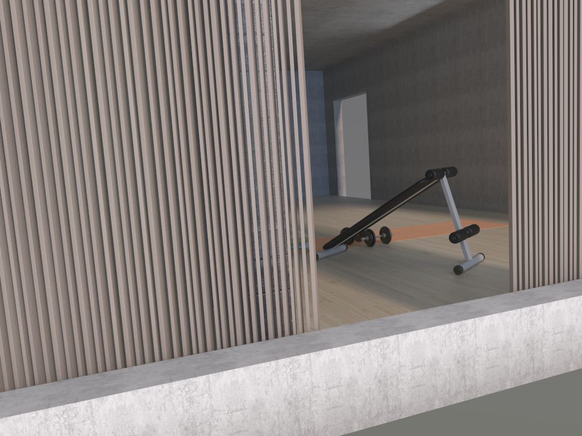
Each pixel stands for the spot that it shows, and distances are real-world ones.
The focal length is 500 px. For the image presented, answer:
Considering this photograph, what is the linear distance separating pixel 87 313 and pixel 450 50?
6.88 meters

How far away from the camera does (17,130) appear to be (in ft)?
4.81

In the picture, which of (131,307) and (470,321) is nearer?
(131,307)

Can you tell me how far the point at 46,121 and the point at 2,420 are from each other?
85cm

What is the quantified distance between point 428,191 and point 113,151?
7.01 metres

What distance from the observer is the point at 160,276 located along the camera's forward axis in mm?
1662

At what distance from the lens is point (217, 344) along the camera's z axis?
5.72 ft

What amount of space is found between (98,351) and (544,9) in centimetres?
219

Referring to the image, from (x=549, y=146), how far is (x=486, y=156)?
482cm

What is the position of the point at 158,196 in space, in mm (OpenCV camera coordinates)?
(-440, -73, 1672)

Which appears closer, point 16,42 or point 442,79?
point 16,42

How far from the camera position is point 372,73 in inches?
364

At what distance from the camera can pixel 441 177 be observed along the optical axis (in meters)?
3.69

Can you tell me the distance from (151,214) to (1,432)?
72 cm

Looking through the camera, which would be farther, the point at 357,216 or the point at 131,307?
the point at 357,216

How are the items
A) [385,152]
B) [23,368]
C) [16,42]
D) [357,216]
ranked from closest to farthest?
[16,42] < [23,368] < [357,216] < [385,152]

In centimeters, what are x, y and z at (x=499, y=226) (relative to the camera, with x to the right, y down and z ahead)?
(228, 10, 551)

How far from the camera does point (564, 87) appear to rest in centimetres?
220

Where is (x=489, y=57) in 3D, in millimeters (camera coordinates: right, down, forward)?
(2570, -2084, 6520)

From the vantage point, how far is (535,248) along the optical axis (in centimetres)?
222

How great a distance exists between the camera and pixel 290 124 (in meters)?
1.80

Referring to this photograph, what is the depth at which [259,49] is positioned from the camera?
170 cm

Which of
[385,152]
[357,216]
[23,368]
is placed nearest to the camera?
[23,368]
